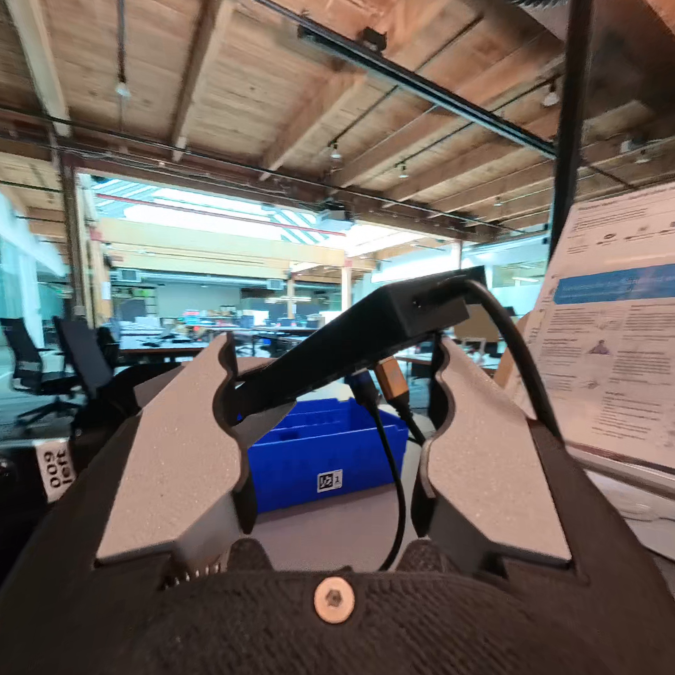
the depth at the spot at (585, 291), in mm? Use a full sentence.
The distance from the camera to the spot at (585, 291) is 538 mm.
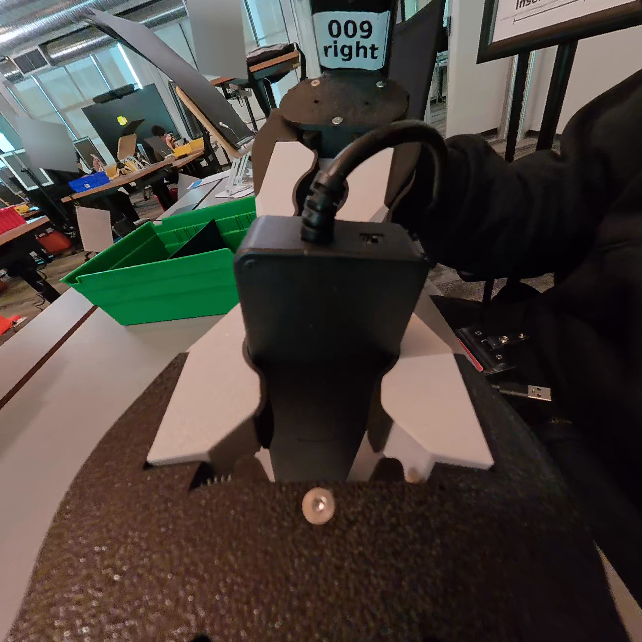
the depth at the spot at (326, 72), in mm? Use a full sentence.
The distance from the camera to the spot at (326, 72) is 170 mm.
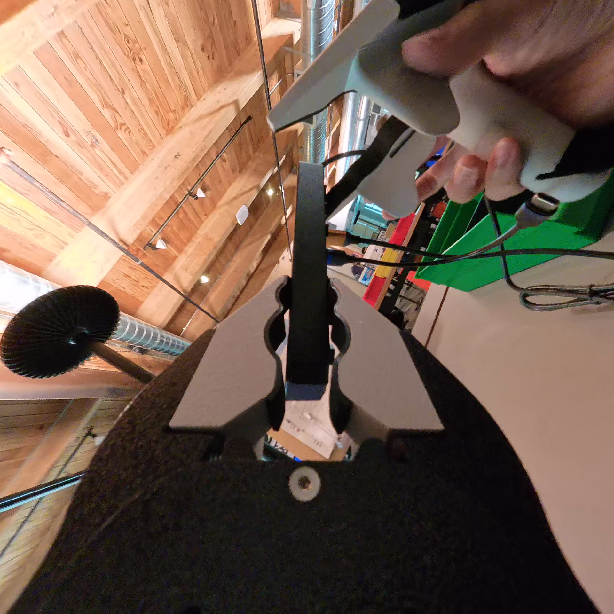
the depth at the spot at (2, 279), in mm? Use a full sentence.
The distance from the camera to the spot at (2, 279) is 1387 mm.
